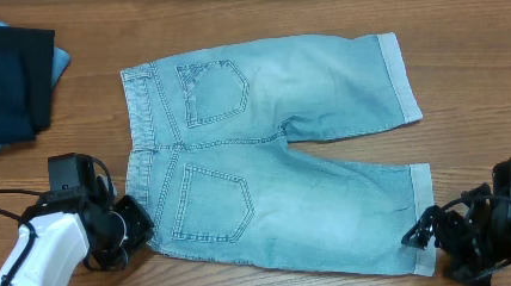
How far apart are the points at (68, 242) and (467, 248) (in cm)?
51.7
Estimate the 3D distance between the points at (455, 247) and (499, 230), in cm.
11.4
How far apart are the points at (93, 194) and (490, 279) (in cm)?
57.0
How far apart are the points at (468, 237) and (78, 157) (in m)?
0.54
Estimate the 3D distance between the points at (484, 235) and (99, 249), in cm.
52.5
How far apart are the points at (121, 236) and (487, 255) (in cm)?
50.8
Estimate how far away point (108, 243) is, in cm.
76.4
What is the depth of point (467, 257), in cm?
76.3
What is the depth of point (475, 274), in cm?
77.9
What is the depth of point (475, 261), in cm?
75.8
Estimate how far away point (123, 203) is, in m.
0.82
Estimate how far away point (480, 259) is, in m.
0.75
